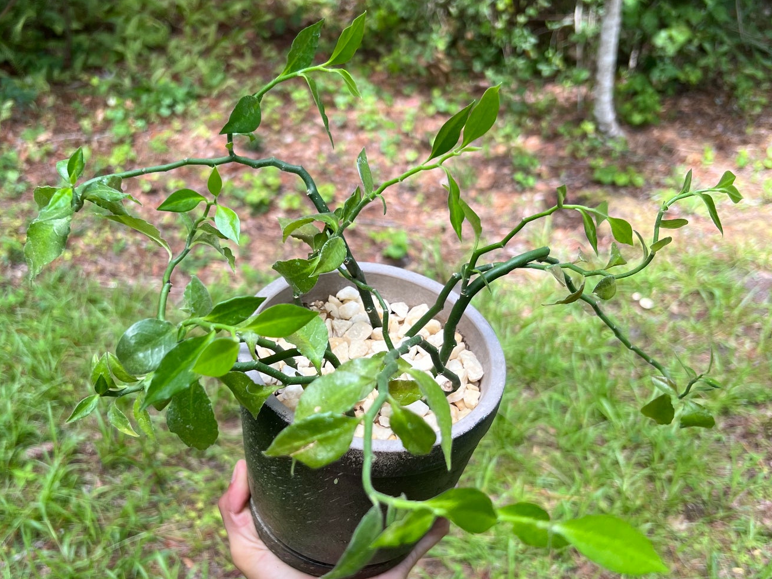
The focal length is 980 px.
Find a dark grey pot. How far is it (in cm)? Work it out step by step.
Pixel: (337, 488)
Edge pixels: (280, 556), (469, 308)
Size in the image = √((469 − 280)² + (556 − 308)²) = 312 px
True size ≈ 19.1 cm
Depth = focal length × true size ÷ size in the image = 980 × 19.1 ÷ 312 = 60.0 cm
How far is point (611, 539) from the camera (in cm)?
33.1
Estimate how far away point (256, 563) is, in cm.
69.9
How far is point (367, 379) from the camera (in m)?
0.40
